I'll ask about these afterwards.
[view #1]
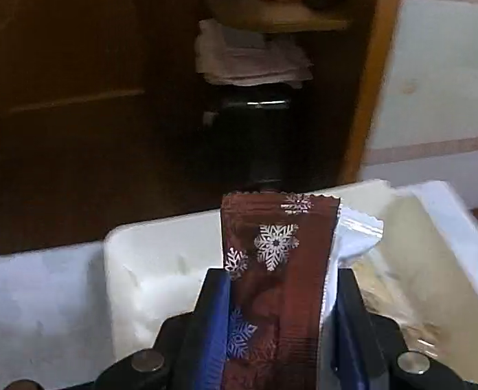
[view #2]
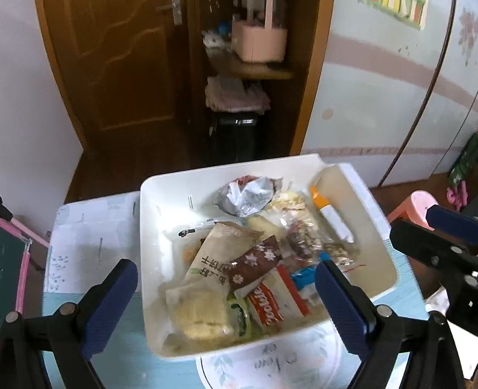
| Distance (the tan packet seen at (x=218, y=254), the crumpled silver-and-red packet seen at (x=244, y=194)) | 9.0 cm |
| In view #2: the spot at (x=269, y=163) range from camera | 35.2 cm |
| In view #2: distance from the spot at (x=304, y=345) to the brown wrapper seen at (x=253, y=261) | 14.8 cm |
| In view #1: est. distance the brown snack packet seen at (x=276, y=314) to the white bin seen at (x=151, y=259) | 32.8 cm |
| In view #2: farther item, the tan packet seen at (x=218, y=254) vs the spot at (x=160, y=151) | the spot at (x=160, y=151) |
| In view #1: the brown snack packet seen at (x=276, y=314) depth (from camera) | 10.4 cm |
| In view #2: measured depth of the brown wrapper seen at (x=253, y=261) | 26.9 cm |
